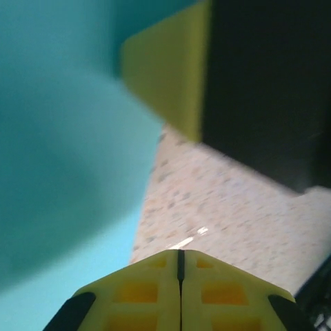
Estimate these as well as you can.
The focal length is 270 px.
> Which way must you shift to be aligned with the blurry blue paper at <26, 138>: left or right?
Left.
